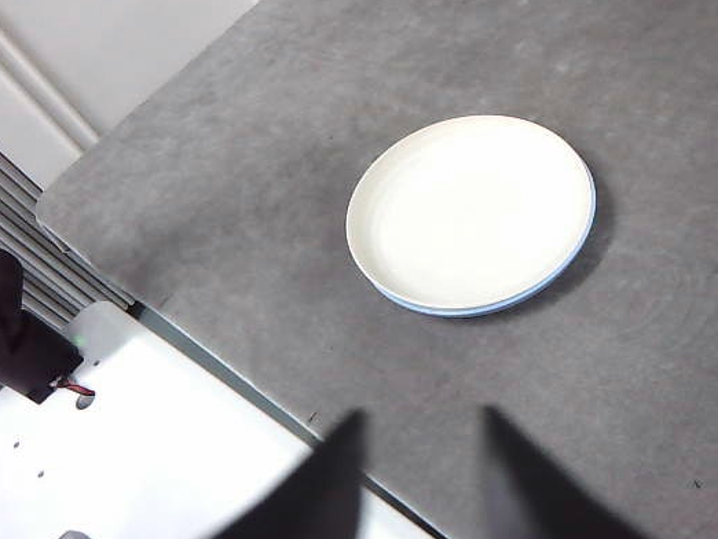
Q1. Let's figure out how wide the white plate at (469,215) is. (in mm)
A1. Probably around 199 millimetres.

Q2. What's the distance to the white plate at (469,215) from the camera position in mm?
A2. It's 525 millimetres away.

